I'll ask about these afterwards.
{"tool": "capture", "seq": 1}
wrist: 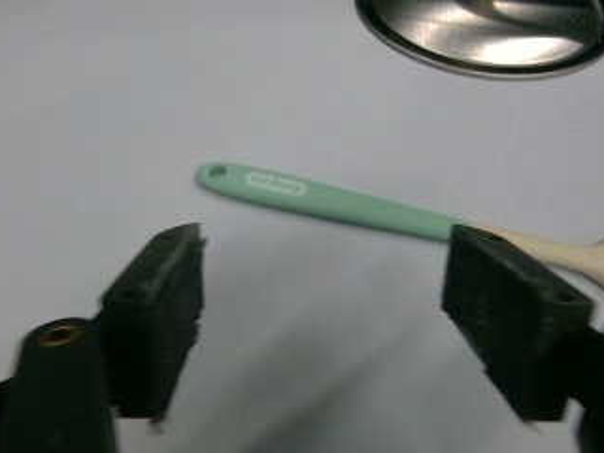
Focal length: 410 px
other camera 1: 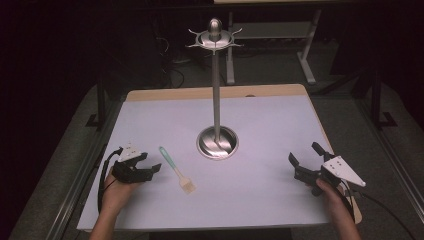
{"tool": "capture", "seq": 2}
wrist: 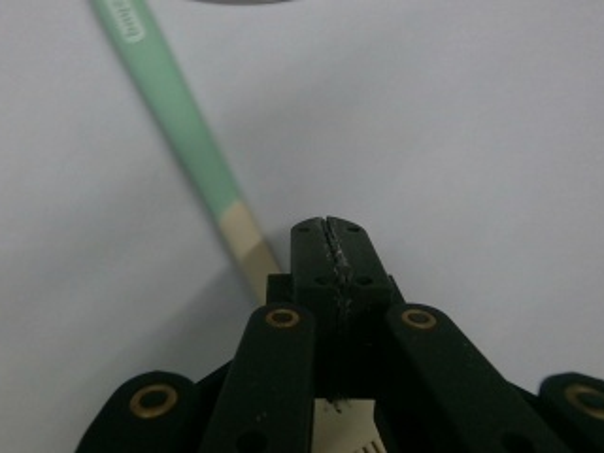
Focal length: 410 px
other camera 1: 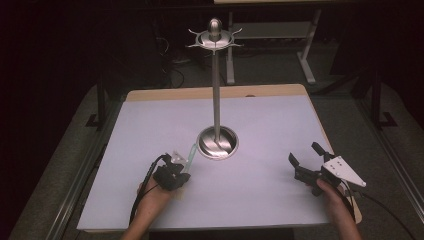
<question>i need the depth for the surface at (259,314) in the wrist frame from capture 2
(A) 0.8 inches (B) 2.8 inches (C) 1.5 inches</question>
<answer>(B) 2.8 inches</answer>
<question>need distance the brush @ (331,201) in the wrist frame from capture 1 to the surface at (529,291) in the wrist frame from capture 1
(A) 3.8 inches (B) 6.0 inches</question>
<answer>(A) 3.8 inches</answer>
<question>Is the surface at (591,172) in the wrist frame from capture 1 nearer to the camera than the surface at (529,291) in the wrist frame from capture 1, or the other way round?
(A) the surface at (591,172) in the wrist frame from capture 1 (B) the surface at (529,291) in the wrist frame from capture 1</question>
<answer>(B) the surface at (529,291) in the wrist frame from capture 1</answer>
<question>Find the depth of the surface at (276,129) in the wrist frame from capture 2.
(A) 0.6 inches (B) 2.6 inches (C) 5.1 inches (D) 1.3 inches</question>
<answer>(C) 5.1 inches</answer>
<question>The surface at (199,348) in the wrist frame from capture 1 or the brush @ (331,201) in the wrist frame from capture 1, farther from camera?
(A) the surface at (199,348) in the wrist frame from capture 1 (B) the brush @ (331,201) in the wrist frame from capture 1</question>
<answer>(B) the brush @ (331,201) in the wrist frame from capture 1</answer>
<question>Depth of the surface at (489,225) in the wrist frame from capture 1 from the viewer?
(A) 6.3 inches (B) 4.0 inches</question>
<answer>(A) 6.3 inches</answer>
